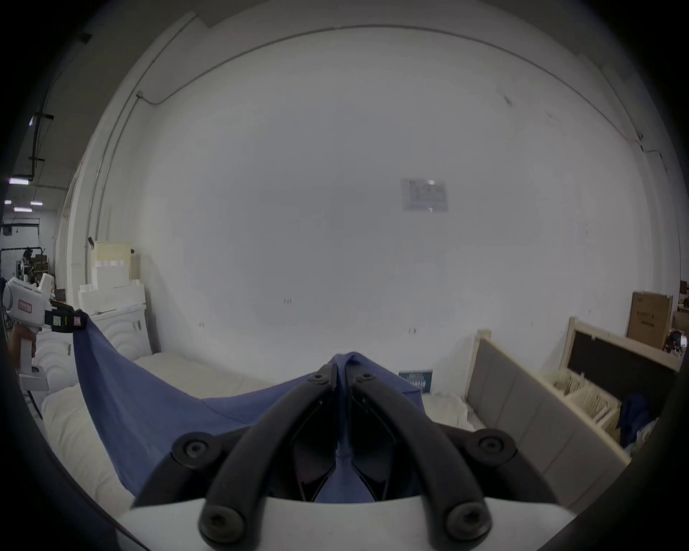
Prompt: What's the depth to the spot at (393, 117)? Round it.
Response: Around 86 cm

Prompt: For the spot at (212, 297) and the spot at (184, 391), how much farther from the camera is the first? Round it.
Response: Around 34 cm

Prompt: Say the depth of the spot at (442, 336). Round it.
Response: Around 89 cm

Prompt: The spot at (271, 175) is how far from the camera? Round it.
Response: Around 96 cm

